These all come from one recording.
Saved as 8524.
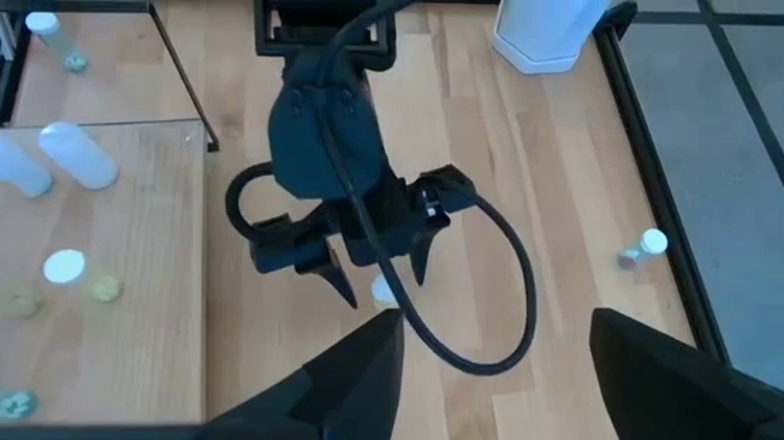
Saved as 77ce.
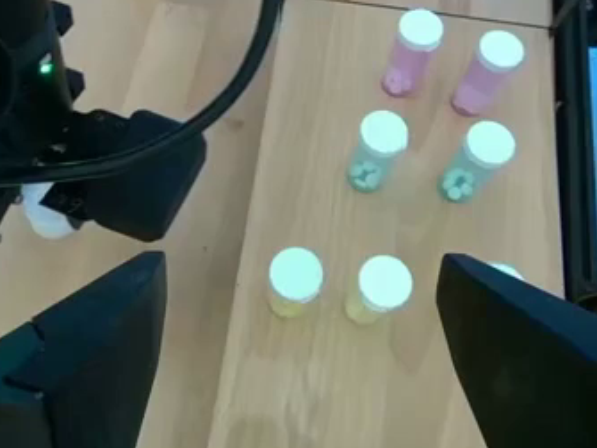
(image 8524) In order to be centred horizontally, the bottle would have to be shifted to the right.
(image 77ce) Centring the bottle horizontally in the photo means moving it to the left.
